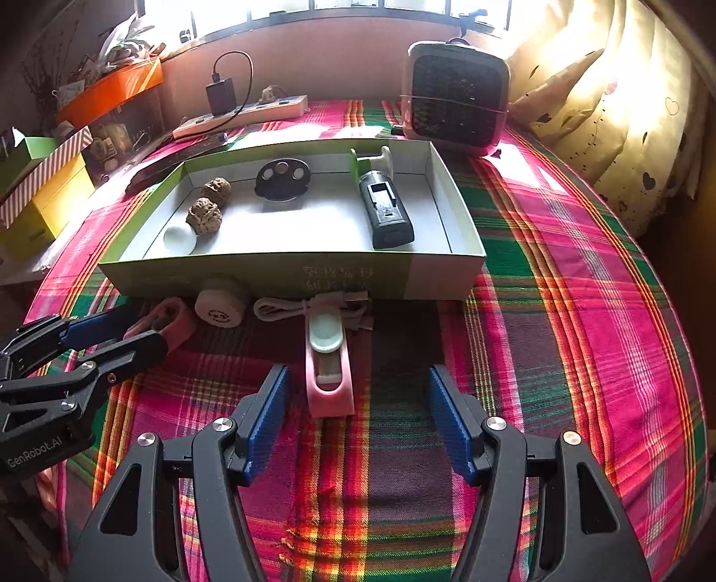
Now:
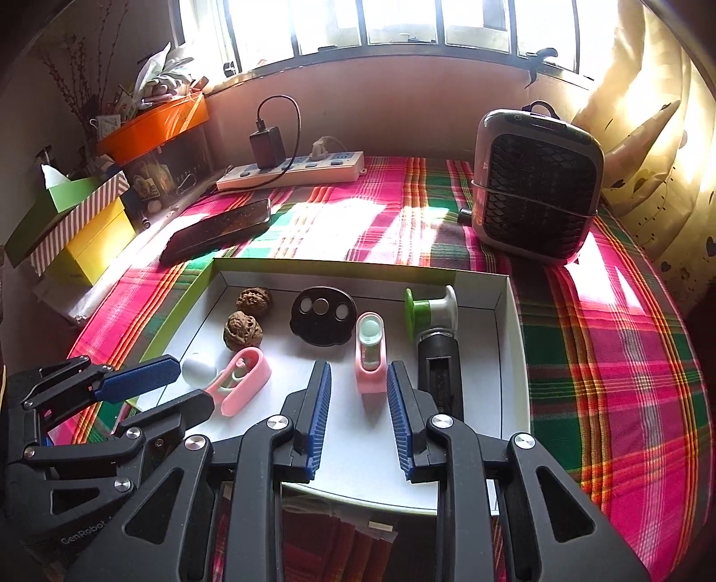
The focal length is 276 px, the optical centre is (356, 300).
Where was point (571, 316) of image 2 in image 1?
[495, 183]
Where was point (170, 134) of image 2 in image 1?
[129, 94]
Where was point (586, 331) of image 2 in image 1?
[510, 193]
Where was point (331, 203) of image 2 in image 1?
[281, 129]
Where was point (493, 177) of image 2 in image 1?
[416, 87]
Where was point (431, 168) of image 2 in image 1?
[367, 105]
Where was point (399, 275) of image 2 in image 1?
[343, 148]
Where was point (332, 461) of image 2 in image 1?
hidden
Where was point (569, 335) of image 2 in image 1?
[495, 194]
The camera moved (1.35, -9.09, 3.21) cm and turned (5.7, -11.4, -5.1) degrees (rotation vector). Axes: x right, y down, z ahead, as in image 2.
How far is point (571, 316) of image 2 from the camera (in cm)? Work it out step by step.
In image 1: (495, 183)
Lens distortion: too large to triangulate
Depth: about 17.5 cm
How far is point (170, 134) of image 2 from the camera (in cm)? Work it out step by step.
In image 1: (129, 94)
Lens distortion: too large to triangulate
Depth: about 36.3 cm
